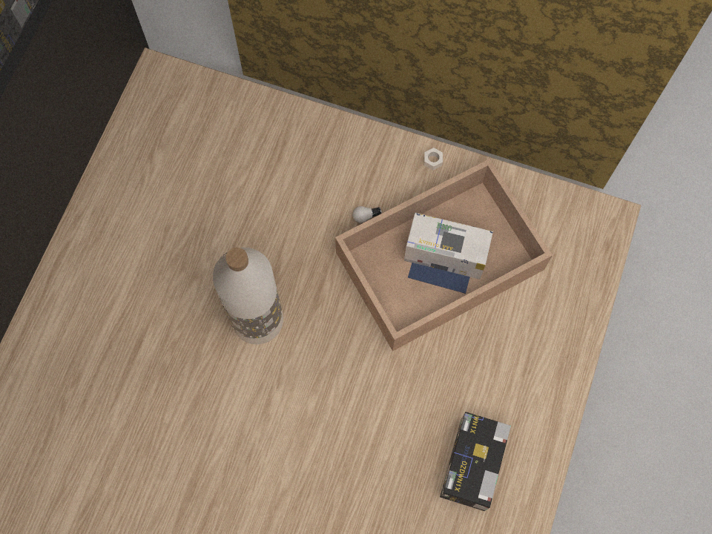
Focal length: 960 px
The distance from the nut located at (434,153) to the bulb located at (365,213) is 0.2 m.
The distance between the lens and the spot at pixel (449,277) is 1.7 m.
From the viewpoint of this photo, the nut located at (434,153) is 1.7 m away.
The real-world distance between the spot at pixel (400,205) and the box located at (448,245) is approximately 0.1 m.
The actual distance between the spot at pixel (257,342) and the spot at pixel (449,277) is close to 0.3 m.
